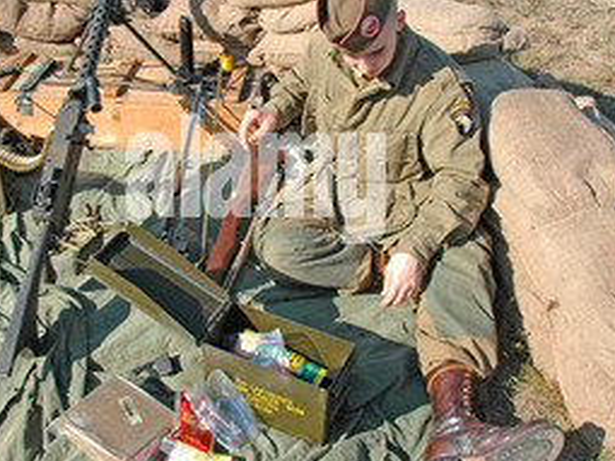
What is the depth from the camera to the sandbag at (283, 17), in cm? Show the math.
Edges: (259, 24), (315, 15)
Actual size across the line of sight ≈ 37.0 cm
Size in the image = √((315 − 259)² + (24 − 15)²) = 57 px
Focal length ≈ 730 px
Depth = focal length × actual size / size in the image = 730 × 37.0 / 57 = 473.9 cm
